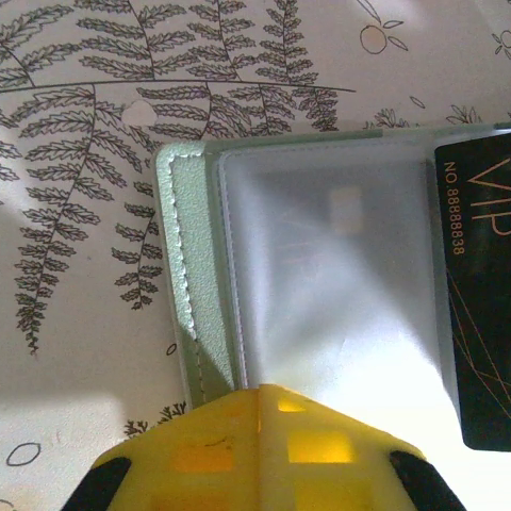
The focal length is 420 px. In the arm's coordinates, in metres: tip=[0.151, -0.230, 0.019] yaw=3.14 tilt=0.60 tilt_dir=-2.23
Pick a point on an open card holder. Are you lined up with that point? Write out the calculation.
Open card holder: pixel (333, 266)
Spot straight below the gripper: (247, 398)
Offset right in the picture ~ 0.021 m
Offset up in the picture ~ 0.032 m
Picture right, in the arm's axes = (cos(yaw), sin(yaw)) = (cos(3.14), sin(3.14)) = (-1.000, 0.002)
Picture up, in the arm's axes = (-sin(yaw), cos(yaw)) = (-0.002, -1.000)
Move = offset right * picture right + offset up * picture up = 0.021 * (-1.000, 0.002) + 0.032 * (-0.002, -1.000) = (-0.021, -0.032) m
New position = tip + move = (0.151, -0.230) + (-0.021, -0.032) = (0.130, -0.262) m
Distance to move = sqrt((-0.021)**2 + (-0.032)**2) = 0.038 m
Lined up (within 0.02 m)? 0.038 >= 0.02, so no
